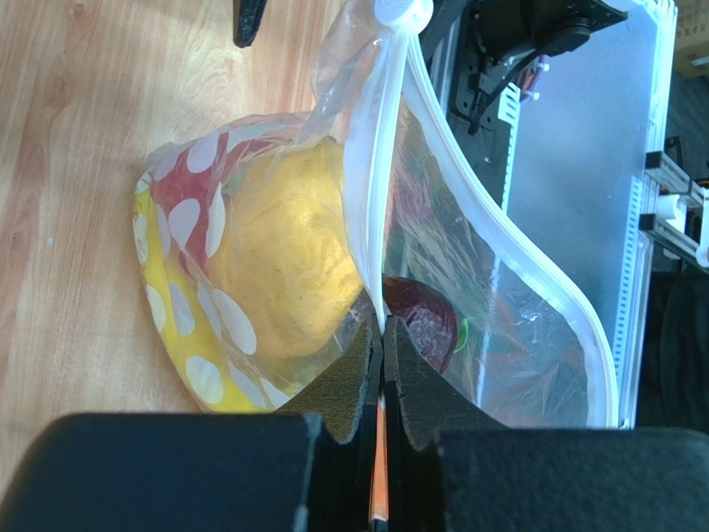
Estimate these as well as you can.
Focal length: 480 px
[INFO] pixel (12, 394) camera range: 11 inches.
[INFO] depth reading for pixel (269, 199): 7 inches.
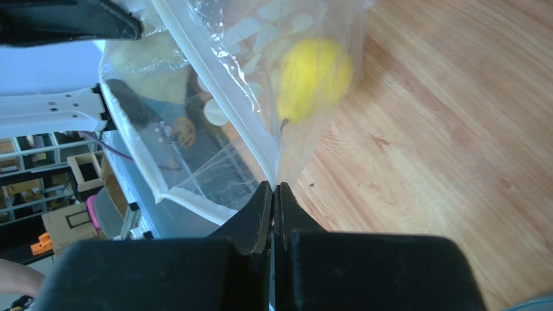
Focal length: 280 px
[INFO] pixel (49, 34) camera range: 7 inches.
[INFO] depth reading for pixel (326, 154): 14 inches.
